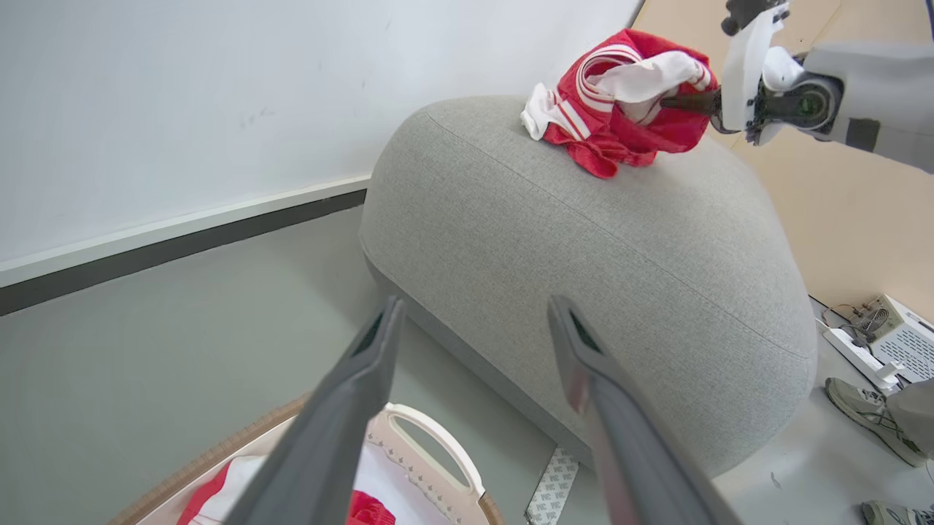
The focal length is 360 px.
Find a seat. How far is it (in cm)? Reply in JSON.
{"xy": [583, 240], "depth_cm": 35.8}
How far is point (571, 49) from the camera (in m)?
1.13
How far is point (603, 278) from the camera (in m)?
0.35
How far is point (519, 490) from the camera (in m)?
0.46
